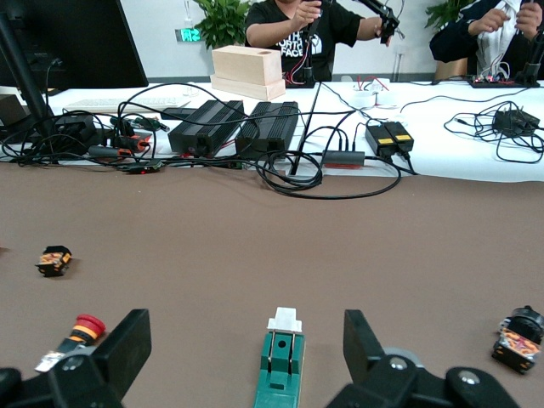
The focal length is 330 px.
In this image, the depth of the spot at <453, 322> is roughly 41.4 cm.
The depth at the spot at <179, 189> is 70.8 cm.
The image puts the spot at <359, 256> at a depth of 51.8 cm.
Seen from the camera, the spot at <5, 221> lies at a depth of 65.9 cm.
